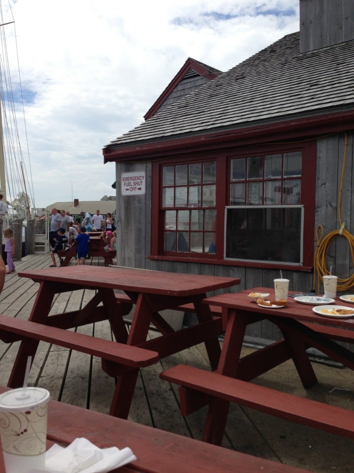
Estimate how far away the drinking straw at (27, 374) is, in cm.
105.7
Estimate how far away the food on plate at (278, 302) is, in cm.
293.9
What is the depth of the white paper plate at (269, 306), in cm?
288.9
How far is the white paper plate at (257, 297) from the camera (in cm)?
316.0
